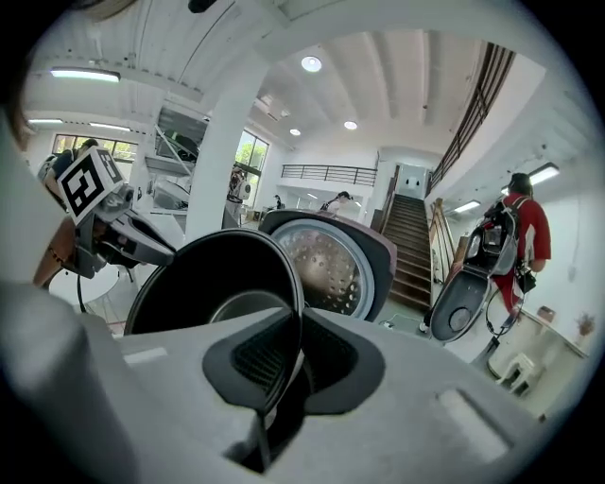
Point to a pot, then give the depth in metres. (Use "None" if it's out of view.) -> column 218, row 285, 0.18 m
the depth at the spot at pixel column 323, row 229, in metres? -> 0.22 m, roughly.
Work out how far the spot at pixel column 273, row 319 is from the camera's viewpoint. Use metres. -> Approximately 0.09 m.
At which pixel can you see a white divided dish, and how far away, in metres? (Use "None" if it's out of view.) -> None
